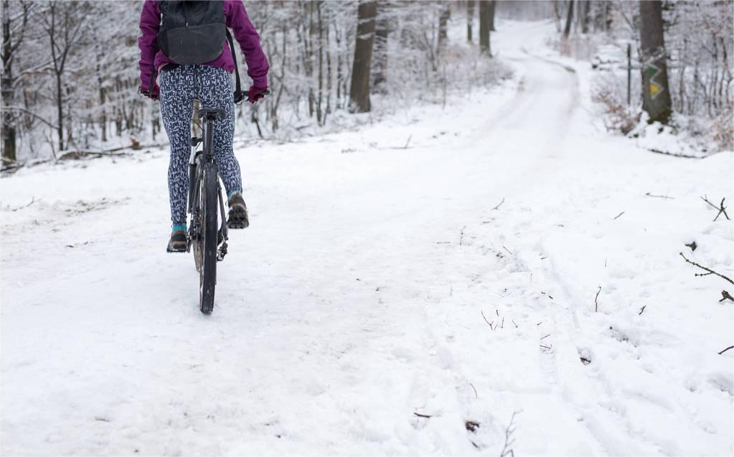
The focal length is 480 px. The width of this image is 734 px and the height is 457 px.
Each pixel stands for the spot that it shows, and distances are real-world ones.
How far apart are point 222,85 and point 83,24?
43.6 feet

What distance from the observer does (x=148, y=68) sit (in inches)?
120

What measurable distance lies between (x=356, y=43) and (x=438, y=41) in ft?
38.0

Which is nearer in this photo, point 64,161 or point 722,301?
point 722,301

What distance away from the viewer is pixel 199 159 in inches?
121

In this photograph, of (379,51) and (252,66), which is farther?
(379,51)

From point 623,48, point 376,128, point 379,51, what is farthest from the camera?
point 623,48

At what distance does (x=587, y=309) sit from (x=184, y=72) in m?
2.93

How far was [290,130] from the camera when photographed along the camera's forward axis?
14.3m

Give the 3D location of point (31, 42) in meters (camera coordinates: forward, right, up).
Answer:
(12.67, -8.78, 4.86)

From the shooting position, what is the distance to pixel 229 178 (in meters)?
3.27

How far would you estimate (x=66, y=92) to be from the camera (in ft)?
51.4

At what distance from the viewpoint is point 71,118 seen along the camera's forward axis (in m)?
15.3

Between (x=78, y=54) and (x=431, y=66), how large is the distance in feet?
46.5

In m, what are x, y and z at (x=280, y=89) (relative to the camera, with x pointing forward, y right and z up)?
(16.16, -2.90, 4.64)

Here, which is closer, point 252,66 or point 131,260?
point 252,66

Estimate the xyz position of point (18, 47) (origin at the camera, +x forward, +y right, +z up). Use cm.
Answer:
(1277, -920, 477)

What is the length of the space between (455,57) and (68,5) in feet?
61.5

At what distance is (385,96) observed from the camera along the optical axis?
18.5m

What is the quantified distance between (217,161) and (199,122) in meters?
0.28

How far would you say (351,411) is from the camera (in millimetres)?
2135

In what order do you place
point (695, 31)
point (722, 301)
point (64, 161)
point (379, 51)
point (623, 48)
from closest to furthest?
1. point (722, 301)
2. point (64, 161)
3. point (695, 31)
4. point (379, 51)
5. point (623, 48)

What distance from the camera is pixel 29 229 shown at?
4.61 m
